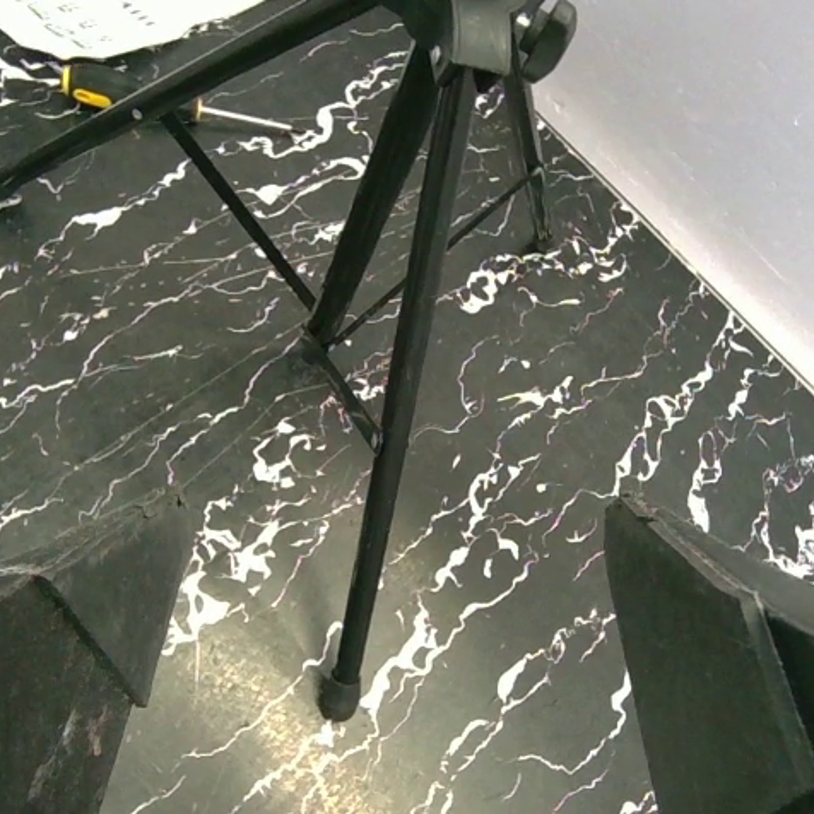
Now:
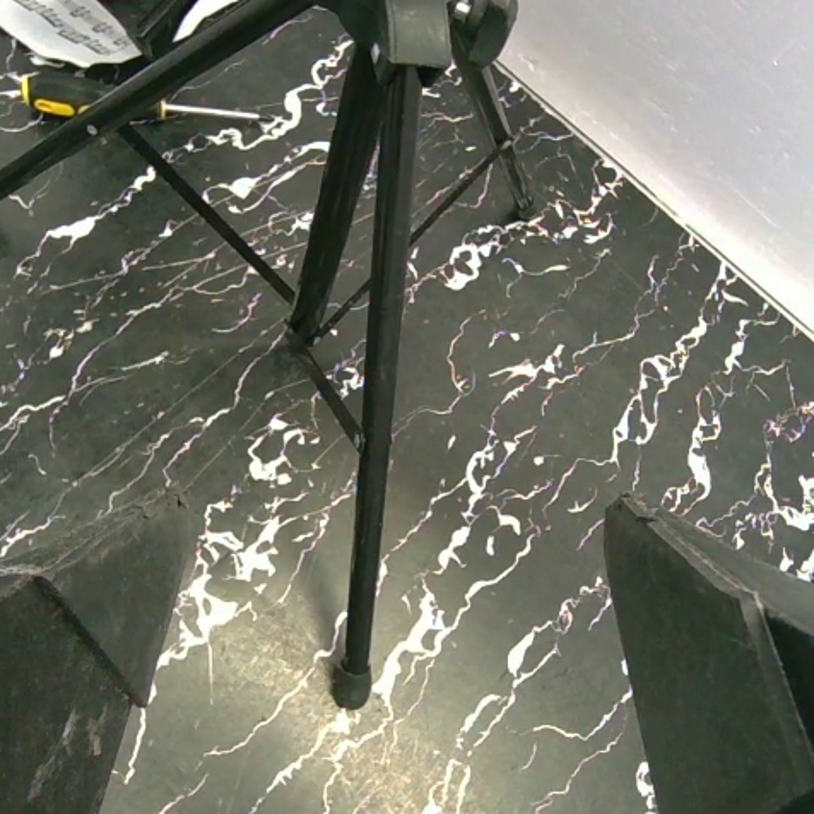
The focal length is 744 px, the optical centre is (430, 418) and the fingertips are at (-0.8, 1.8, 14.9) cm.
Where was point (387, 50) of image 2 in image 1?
[449, 51]
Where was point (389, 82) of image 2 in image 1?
[445, 84]
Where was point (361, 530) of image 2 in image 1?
[368, 535]
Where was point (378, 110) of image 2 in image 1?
[427, 116]
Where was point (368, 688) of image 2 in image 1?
[356, 701]
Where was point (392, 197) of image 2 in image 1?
[435, 199]
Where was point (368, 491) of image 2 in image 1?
[379, 495]
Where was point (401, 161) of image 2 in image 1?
[448, 165]
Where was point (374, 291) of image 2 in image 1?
[408, 292]
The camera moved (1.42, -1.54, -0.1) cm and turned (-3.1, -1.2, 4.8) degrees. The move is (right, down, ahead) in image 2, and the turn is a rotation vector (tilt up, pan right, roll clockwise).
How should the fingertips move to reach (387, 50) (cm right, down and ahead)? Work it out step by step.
In image 1: (449, 51)
Lens distortion: small
Without the rotation = (449, 51) rotated by (3.1, 1.2, -4.8) degrees = (432, -2)
Shift in y = -2 − 50 = -52 px
Pixels from centre = -2 − 418 = -420 px
Depth = (focal length × move down − pixels from centre × move ahead) / shift = (744 × (-1.54) − (-420) × (-0.1)) / (-52) = (-1145.76 − 42) / (-52) = -1187.76 / (-52) = 22.8 cm
Right of the camera = (x − centre x) × depth / focal length = (387 − 430) × 22.8 / 744 = -1.3 cm
Down from the camera = (y − centre y) × depth / focal length = (50 − 418) × 22.8 / 744 = -11.3 cm
Offset = (right, down, depth) − fingertips = (-1.3, -11.3, 22.8) − (-0.8, 1.8, 14.9) = (-0.5, -13.1, 7.9) cm
Between the fingers? no
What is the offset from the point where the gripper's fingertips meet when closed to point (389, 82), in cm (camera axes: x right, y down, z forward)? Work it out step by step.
In image 1: (445, 84)
Lens distortion: small
Without the rotation = (445, 84) rotated by (3.1, 1.2, -4.8) degrees = (431, 34)
Shift in y = 34 − 82 = -48 px
Pixels from centre = 34 − 418 = -384 px
Depth = (focal length × move down − pixels from centre × move ahead) / shift = (744 × (-1.54) − (-384) × (-0.1)) / (-48) = (-1145.76 − 38.4) / (-48) = -1184.16 / (-48) = 24.7 cm
Right of the camera = (x − centre x) × depth / focal length = (389 − 430) × 24.7 / 744 = -1.4 cm
Down from the camera = (y − centre y) × depth / focal length = (82 − 418) × 24.7 / 744 = -11.2 cm
Offset = (right, down, depth) − fingertips = (-1.4, -11.2, 24.7) − (-0.8, 1.8, 14.9) = (-0.6, -13.0, 9.8) cm
Between the fingers? no
